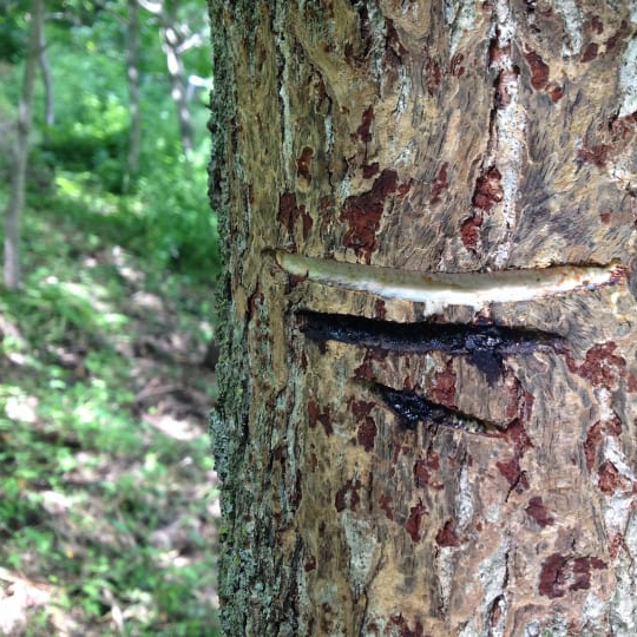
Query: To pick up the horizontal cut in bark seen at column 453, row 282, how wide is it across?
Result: ~1.1 centimeters
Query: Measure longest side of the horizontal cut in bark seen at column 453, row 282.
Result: ~14.0 centimeters
